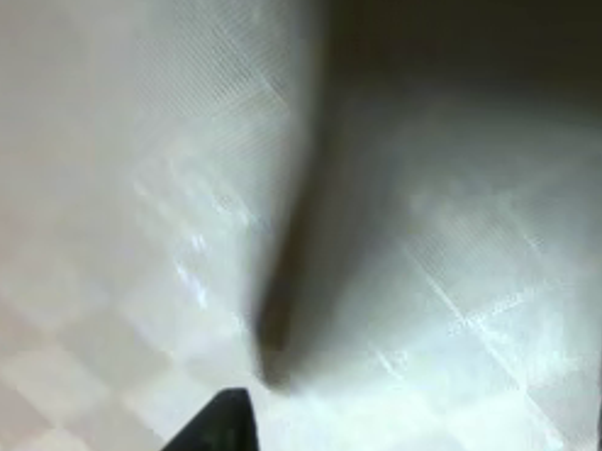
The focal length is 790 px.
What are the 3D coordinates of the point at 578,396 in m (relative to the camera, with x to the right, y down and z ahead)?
(0.034, 0.021, 0.095)

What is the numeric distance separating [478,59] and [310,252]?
31 mm

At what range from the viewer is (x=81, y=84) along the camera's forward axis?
8.9 cm

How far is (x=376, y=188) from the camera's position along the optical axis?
86mm

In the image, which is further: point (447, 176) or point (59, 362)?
point (59, 362)

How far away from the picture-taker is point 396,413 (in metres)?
0.10

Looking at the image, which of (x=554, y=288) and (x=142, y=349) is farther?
(x=142, y=349)

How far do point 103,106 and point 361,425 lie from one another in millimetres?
53

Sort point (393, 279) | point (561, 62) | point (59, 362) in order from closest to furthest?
point (561, 62) → point (393, 279) → point (59, 362)

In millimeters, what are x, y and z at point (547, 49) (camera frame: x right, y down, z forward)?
(24, -17, 72)

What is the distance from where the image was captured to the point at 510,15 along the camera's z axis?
0.07 metres

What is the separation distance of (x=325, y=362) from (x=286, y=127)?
0.109 ft

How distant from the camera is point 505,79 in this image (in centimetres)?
7.5

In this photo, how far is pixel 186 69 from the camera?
0.08 metres

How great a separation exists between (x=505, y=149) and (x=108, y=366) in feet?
0.21

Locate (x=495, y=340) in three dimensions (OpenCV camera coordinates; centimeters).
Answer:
(2.4, 1.4, 9.4)

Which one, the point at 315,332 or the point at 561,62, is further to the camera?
the point at 315,332

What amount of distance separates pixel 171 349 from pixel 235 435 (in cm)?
2.8

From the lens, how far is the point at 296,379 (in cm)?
10.6

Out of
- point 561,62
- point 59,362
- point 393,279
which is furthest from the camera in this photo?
point 59,362

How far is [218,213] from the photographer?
9.4cm

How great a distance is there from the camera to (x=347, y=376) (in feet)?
0.34

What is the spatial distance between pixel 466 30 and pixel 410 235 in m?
0.03
